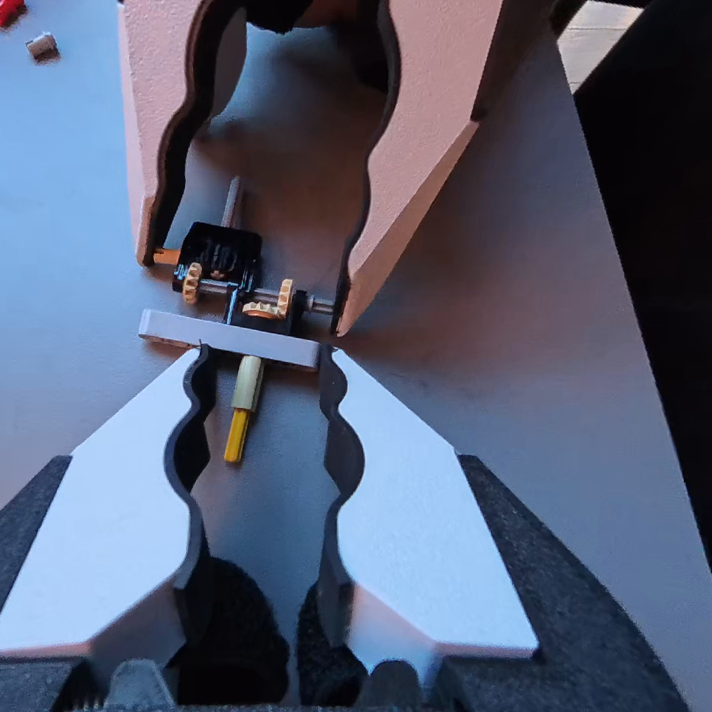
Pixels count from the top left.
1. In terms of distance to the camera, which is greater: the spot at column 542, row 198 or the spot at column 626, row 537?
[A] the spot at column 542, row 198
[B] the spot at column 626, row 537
A
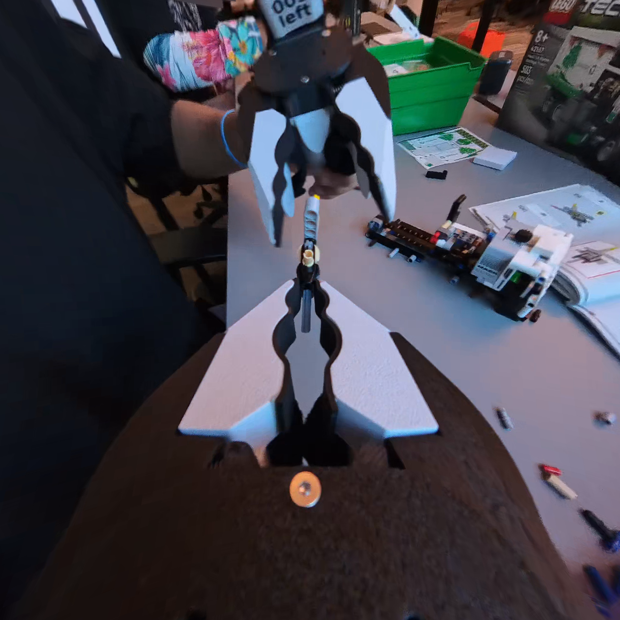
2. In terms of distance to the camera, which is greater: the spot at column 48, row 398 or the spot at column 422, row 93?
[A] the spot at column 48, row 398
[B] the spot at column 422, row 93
B
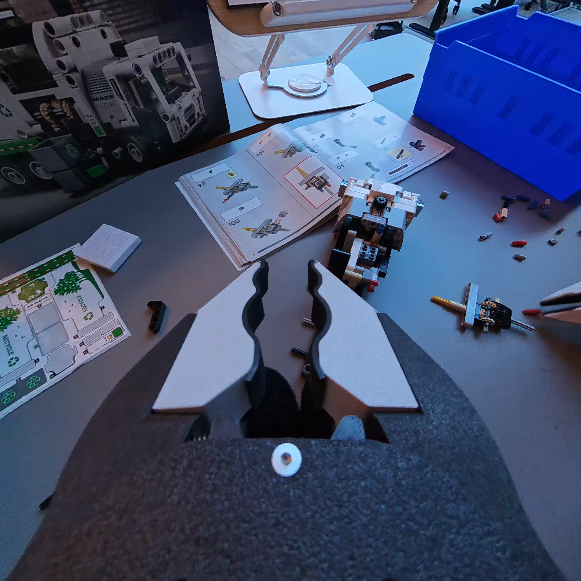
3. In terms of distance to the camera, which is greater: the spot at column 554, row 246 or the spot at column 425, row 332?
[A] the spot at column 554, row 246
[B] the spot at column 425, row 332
A
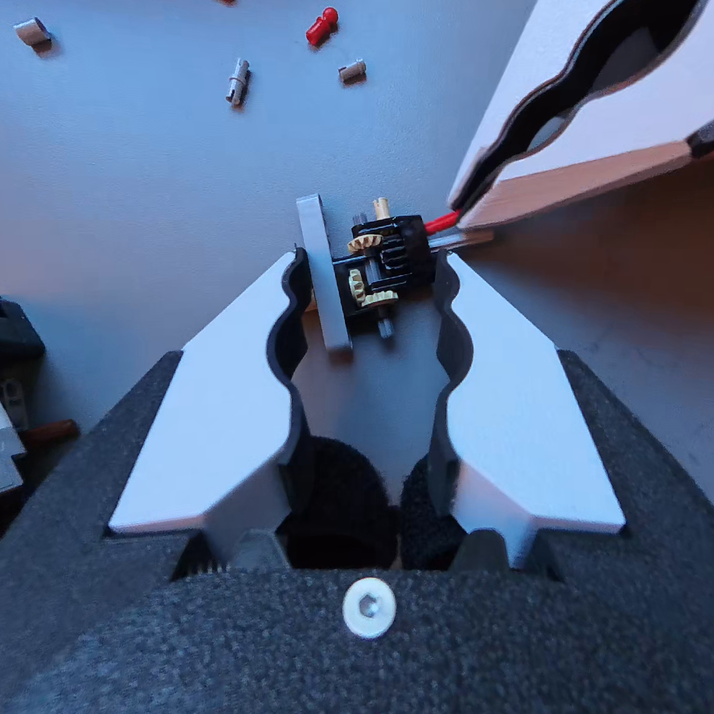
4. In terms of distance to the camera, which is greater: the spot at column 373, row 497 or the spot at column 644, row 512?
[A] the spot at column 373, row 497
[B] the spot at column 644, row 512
A
